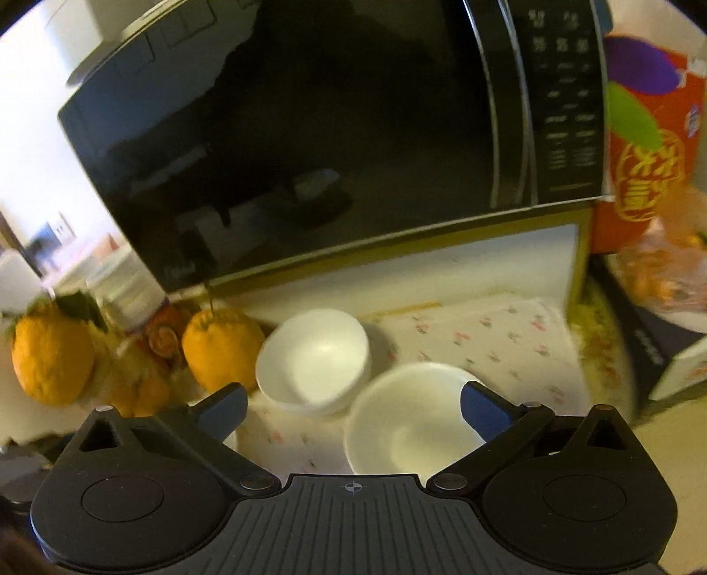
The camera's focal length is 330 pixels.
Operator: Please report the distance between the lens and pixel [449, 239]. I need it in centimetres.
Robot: 30.8 cm
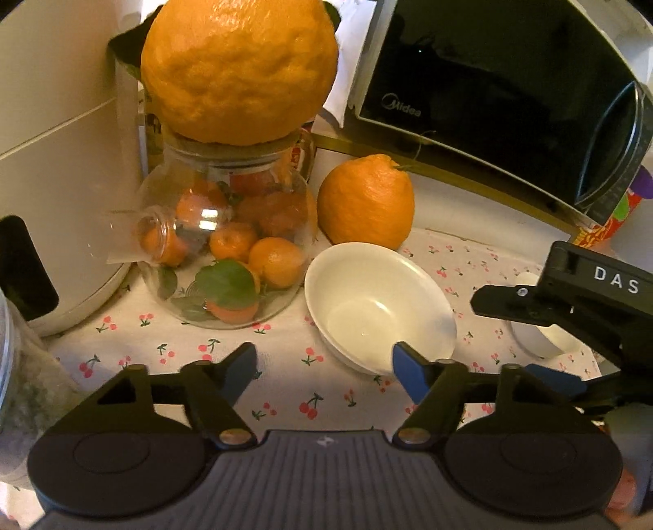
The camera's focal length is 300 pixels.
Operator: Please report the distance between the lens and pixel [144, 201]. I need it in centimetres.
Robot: 15.9 cm
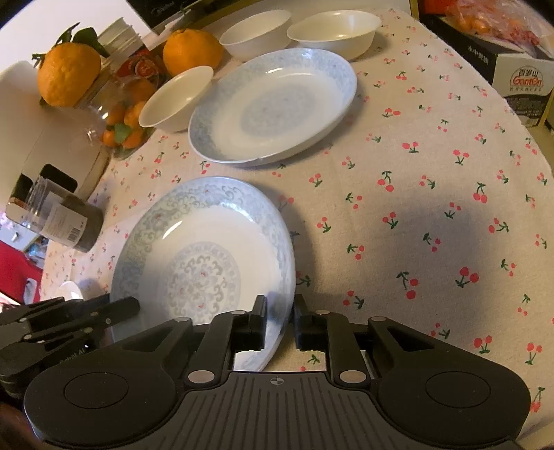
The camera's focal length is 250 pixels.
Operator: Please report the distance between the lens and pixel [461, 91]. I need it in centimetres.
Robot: 17.6 cm
